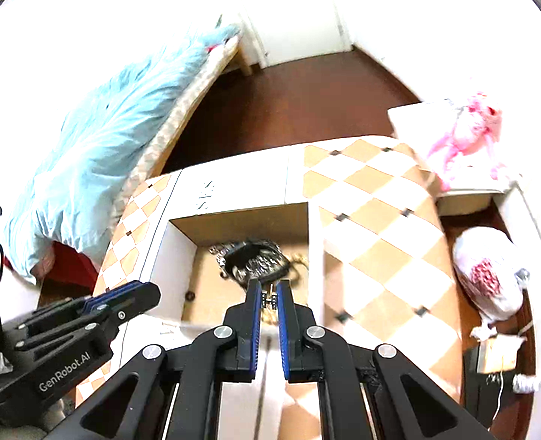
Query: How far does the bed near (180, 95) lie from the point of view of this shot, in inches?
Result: 31.5
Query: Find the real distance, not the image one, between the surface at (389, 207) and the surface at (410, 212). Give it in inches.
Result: 1.1
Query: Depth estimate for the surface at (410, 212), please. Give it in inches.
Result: 9.8
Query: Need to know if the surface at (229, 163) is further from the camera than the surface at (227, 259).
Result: yes
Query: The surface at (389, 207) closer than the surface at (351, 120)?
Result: yes
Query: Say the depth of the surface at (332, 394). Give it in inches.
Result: 1.8
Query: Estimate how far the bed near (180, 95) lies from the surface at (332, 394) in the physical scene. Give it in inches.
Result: 39.8
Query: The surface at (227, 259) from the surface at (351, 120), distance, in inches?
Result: 44.6
